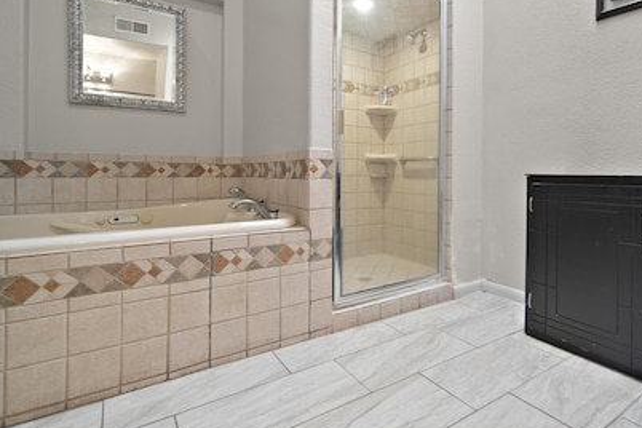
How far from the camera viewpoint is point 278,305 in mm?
1693

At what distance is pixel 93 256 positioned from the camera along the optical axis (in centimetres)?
142

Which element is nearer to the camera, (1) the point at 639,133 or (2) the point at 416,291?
(1) the point at 639,133

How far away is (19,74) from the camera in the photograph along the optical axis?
206cm

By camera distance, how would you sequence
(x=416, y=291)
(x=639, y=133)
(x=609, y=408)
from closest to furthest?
(x=609, y=408), (x=639, y=133), (x=416, y=291)

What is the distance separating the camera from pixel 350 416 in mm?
1183

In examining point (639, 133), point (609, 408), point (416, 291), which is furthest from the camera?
point (416, 291)

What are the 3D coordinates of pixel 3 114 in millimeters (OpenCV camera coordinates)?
(-1508, -526, 2066)

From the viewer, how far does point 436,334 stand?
65.2 inches

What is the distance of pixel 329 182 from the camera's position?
1.75m

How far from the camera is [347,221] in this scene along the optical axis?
1.92 metres

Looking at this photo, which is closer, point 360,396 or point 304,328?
point 360,396

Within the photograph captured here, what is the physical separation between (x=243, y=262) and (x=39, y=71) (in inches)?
63.2

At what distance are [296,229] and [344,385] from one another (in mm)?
700

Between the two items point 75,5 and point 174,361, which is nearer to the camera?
point 174,361

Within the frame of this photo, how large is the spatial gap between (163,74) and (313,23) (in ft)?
3.95

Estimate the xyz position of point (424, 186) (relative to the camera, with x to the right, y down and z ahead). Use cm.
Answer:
(71, -19, 219)

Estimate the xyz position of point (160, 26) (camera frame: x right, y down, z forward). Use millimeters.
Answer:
(-953, -1197, 2318)

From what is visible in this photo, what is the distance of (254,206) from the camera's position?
6.28 feet

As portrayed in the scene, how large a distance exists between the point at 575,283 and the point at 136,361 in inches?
69.7

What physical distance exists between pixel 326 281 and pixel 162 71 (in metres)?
1.72

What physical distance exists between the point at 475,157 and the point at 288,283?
1.42m

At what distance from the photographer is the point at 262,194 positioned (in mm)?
2206
